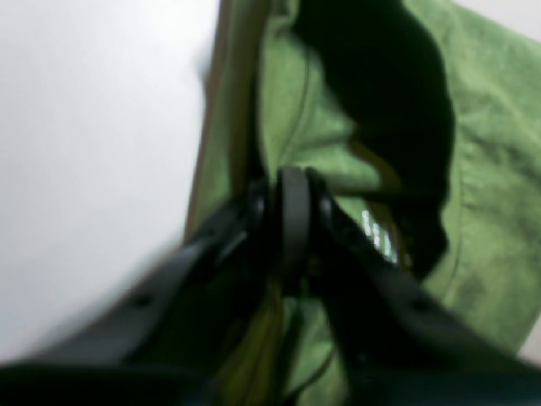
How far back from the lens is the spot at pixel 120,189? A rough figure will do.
approx. 9 cm

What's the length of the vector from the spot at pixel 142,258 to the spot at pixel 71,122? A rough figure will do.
approx. 4 cm

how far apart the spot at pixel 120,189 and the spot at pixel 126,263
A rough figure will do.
approx. 2 cm

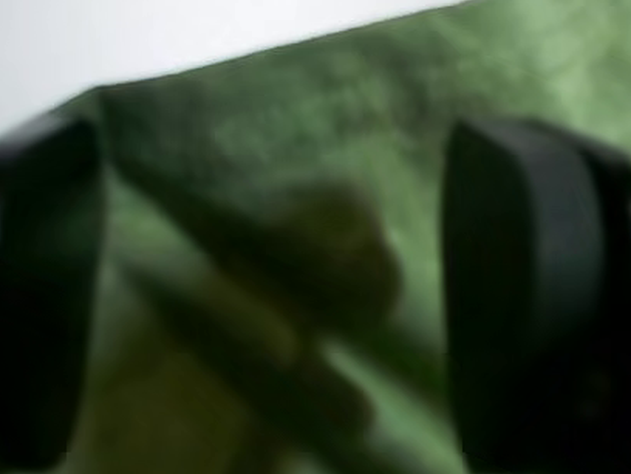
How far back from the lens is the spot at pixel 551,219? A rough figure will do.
approx. 8 cm

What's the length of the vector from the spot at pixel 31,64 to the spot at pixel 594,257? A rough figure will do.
approx. 9 cm

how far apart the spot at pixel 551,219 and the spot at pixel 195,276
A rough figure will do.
approx. 6 cm

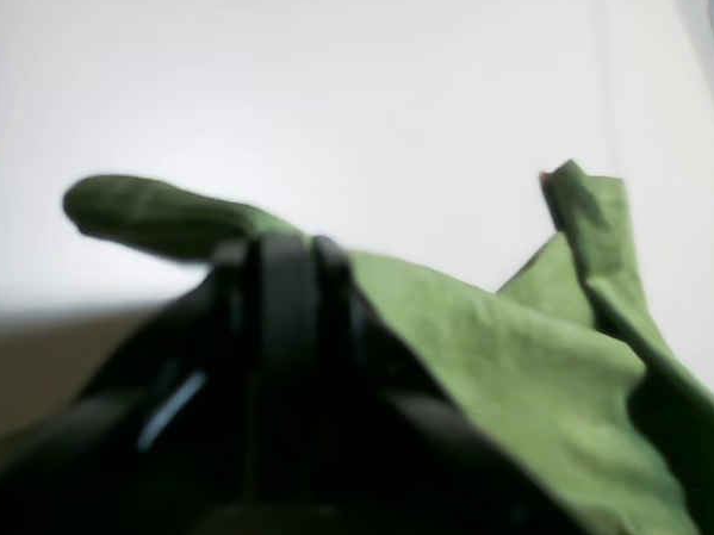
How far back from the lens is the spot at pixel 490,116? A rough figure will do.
approx. 36 cm

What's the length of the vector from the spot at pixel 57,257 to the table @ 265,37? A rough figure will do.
approx. 13 cm

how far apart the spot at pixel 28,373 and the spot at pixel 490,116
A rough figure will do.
approx. 28 cm

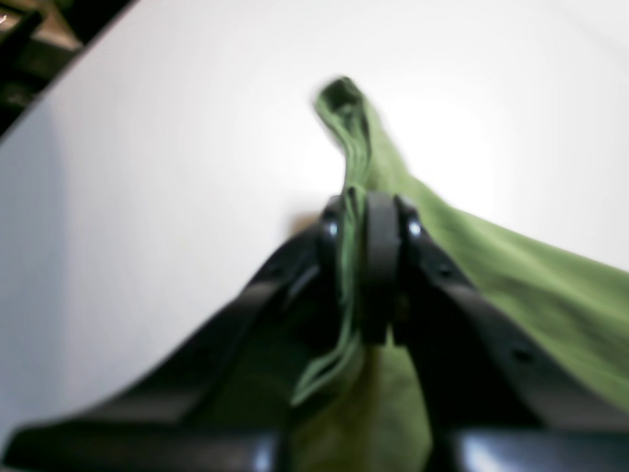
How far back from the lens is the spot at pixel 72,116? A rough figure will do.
approx. 29 cm

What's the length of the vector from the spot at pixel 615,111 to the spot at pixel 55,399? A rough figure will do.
approx. 41 cm

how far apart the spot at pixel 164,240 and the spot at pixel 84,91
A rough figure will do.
approx. 15 cm

